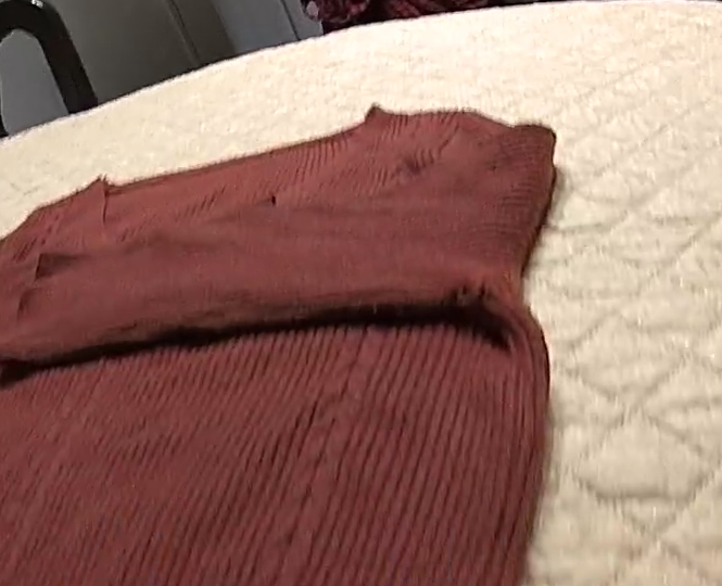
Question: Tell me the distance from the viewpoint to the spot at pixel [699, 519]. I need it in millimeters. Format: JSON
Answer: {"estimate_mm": 149}

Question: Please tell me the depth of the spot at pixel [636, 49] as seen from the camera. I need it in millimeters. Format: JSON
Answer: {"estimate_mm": 424}

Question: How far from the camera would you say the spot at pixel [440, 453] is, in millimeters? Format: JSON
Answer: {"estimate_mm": 177}

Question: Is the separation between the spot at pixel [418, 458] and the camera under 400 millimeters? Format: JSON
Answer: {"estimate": true}

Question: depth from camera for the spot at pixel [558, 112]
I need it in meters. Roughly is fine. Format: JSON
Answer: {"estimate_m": 0.36}

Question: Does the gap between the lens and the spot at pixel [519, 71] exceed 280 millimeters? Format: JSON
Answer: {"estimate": true}

